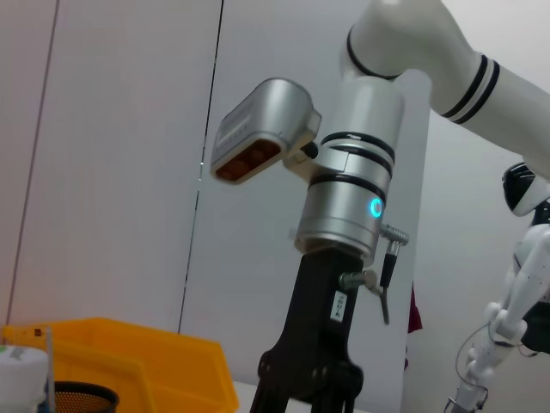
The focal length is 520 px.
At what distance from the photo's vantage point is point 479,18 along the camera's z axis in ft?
8.141

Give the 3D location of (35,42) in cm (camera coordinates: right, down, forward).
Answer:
(-25.8, -18.4, 58.5)

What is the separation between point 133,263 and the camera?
0.802m

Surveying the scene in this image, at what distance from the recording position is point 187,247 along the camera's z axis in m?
0.969

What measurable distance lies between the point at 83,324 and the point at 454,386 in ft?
6.834

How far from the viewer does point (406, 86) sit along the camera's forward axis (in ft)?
2.969

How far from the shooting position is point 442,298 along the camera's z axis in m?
2.372

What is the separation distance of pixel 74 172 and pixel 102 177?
56mm

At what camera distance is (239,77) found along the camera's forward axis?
993 mm

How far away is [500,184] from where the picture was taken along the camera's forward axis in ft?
7.761

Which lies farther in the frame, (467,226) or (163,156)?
(467,226)

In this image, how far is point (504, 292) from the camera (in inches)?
82.51

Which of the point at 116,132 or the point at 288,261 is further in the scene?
the point at 288,261

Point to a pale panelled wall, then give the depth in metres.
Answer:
(112, 155), 0.729 metres

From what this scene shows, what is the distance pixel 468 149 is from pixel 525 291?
0.813 meters

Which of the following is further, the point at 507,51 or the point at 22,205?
the point at 507,51

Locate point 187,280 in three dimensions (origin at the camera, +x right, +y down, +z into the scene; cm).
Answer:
(-15.1, 13.4, 97.0)

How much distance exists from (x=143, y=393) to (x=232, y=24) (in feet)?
2.471
